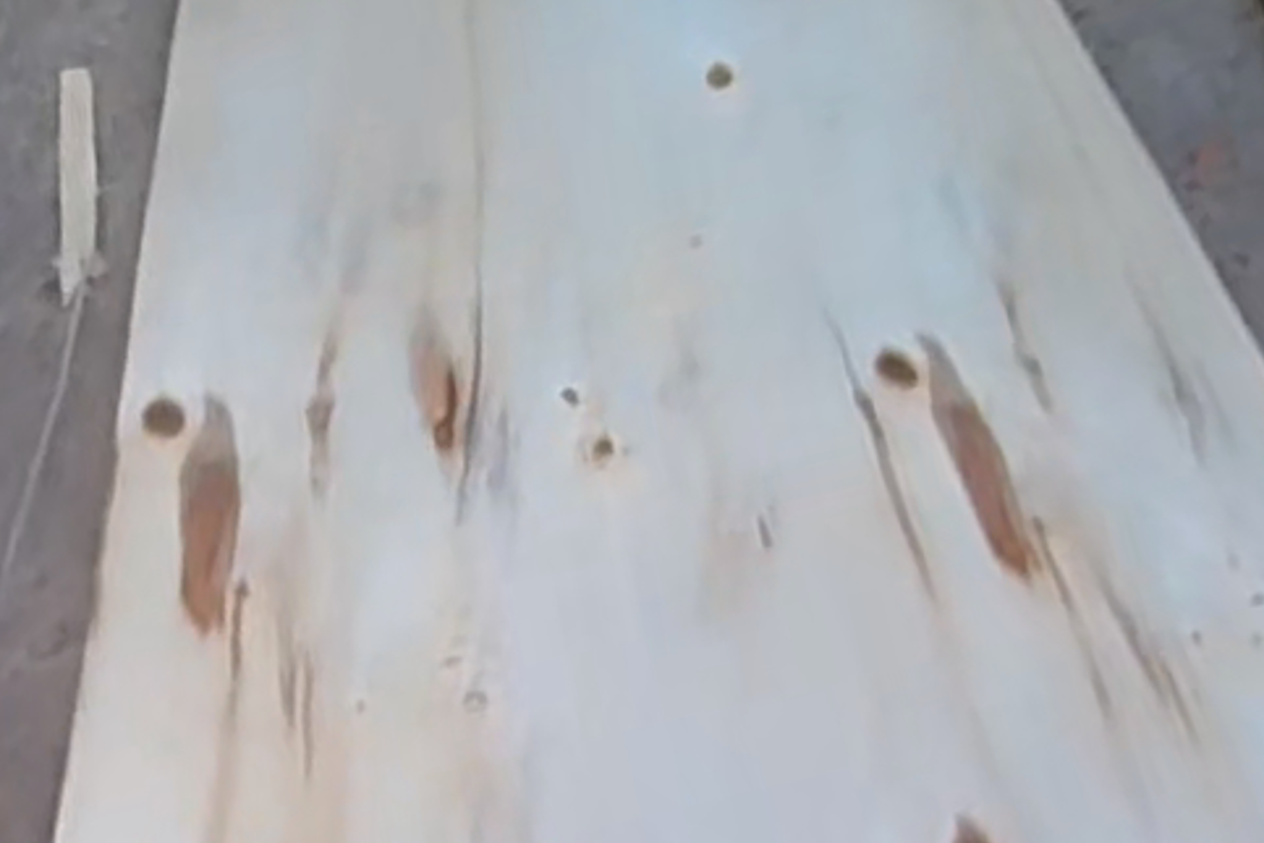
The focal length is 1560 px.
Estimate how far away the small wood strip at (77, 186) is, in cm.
98.2
